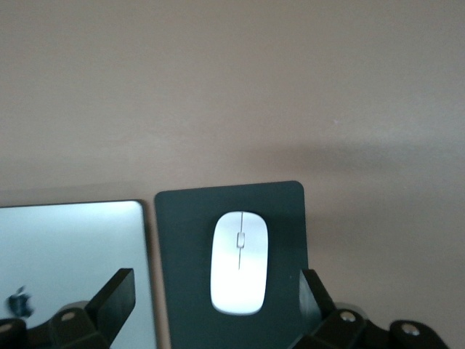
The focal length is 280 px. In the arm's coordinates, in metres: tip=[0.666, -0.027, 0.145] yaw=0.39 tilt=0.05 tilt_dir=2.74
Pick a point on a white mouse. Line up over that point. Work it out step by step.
White mouse: pixel (240, 254)
Where the gripper would land: (229, 230)
Gap right in the image: about 0.010 m
Gap up in the image: about -0.025 m
Image right, in the arm's axes = (cos(yaw), sin(yaw)) = (cos(0.39), sin(0.39)) = (0.925, 0.380)
Image up, in the arm's axes = (-sin(yaw), cos(yaw)) = (-0.380, 0.925)
Move = gap right * image right + gap up * image up = 0.010 * (0.925, 0.380) + (-0.025) * (-0.380, 0.925) = (0.019, -0.019) m
New position = tip + move = (0.666, -0.027) + (0.019, -0.019) = (0.685, -0.046) m
Distance to move = sqrt(0.019^2 + (-0.019)^2) = 0.027 m
Lined up to begin with (within 0.02 m)? 0.027 >= 0.02, so no
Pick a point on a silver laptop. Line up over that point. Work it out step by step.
Silver laptop: pixel (72, 254)
Where the gripper would land: (229, 230)
Gap right in the image: about -0.174 m
Gap up in the image: about -0.027 m
Image right, in the arm's axes = (cos(yaw), sin(yaw)) = (cos(0.39), sin(0.39)) = (0.925, 0.380)
Image up, in the arm's axes = (-sin(yaw), cos(yaw)) = (-0.380, 0.925)
Move = gap right * image right + gap up * image up = -0.174 * (0.925, 0.380) + (-0.027) * (-0.380, 0.925) = (-0.151, -0.091) m
New position = tip + move = (0.666, -0.027) + (-0.151, -0.091) = (0.515, -0.118) m
Distance to move = sqrt((-0.151)^2 + (-0.091)^2) = 0.176 m
Lined up to begin with (within 0.02 m)? 0.176 >= 0.02, so no
